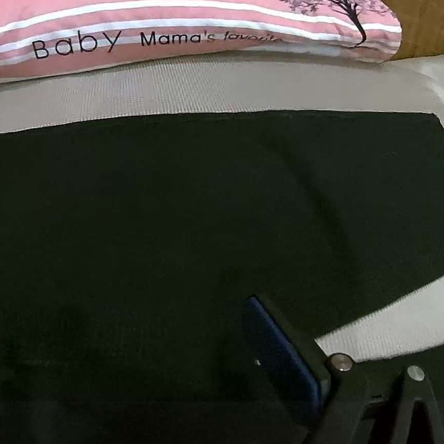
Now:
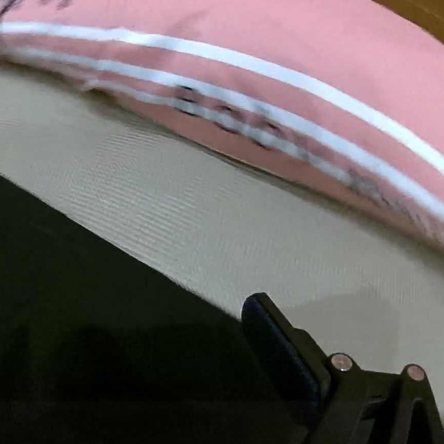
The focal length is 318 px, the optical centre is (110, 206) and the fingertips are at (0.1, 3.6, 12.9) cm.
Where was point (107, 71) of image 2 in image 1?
out of view
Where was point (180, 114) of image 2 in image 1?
[39, 60]
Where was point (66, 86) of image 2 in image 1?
out of view
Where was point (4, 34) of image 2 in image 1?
out of view
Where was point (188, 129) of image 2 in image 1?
[48, 67]
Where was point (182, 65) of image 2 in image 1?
[30, 31]
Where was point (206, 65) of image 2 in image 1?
[43, 25]
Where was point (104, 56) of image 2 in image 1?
out of view
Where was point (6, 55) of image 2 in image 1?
out of view
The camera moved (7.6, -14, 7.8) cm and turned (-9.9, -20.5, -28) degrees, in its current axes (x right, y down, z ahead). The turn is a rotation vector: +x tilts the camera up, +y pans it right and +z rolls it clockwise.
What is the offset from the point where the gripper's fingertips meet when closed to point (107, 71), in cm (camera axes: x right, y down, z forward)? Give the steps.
Match in image 1: out of view, so can't triangulate
Depth ≈ 20.0 cm
Right of the camera ≈ -0.2 cm
Down from the camera ≈ -9.1 cm
Offset = (right, down, depth) - fingertips = (-0.2, -9.1, 20.0) - (0.1, 3.6, 12.9) = (-0.3, -12.7, 7.1) cm
If I closed now, would that point be between the fingertips? no
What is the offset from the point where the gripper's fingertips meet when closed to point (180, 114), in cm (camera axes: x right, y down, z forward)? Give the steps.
Match in image 1: (39, 60)
Lens distortion: too large to triangulate
Depth ≈ 19.3 cm
Right of the camera ≈ 4.5 cm
Down from the camera ≈ -5.8 cm
Offset = (right, down, depth) - fingertips = (4.5, -5.8, 19.3) - (0.1, 3.6, 12.9) = (4.4, -9.4, 6.4) cm
If I closed now, would that point be between the fingertips? no
